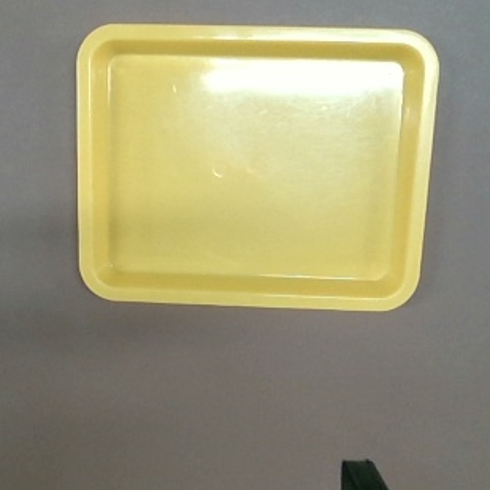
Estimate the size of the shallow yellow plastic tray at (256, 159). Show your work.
Real size ≈ 33.0 cm
Edges: (80, 162), (429, 171)
Size in pixels = sqrt((429 - 80)^2 + (171 - 162)^2) = 349 px
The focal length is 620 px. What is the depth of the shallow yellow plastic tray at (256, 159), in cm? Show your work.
Depth = focal length * real size / size in pixels = 620 * 33.0 / 349 = 58.6 cm
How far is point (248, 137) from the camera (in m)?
0.599
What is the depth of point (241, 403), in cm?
65.2
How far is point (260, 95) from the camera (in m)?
0.591
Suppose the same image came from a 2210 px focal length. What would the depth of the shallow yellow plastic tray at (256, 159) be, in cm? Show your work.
Depth = focal length * real size / size in pixels = 2210 * 33.0 / 349 = 209.0 cm
